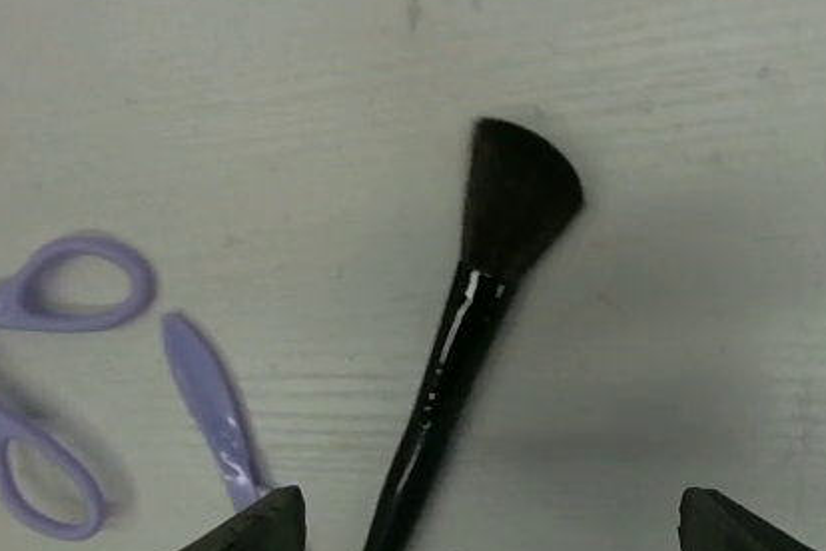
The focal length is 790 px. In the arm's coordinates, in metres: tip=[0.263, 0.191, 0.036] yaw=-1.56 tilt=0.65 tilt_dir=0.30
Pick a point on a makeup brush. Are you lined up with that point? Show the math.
Makeup brush: pixel (521, 186)
Where the gripper would land if it went straight down: (531, 441)
Error right in the picture ≈ 0.000 m
Error up in the picture ≈ 0.061 m
Picture right, in the arm's axes = (cos(yaw), sin(yaw)) = (cos(-1.56), sin(-1.56)) = (0.011, -1.000)
Picture up, in the arm's axes = (-sin(yaw), cos(yaw)) = (1.000, 0.011)
Move = error right × picture right + error up × picture up = 0.000 × (0.011, -1.000) + 0.061 × (1.000, 0.011) = (0.061, 0.001) m
New position = tip + move = (0.263, 0.191) + (0.061, 0.001) = (0.324, 0.192) m
Length of the move = √(0.061² + 0.001²) = 0.061 m
Lined up (within 0.02 m)? 0.061 ≥ 0.02, so no
